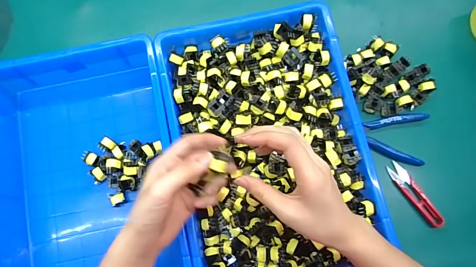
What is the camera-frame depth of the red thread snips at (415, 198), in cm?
43.0
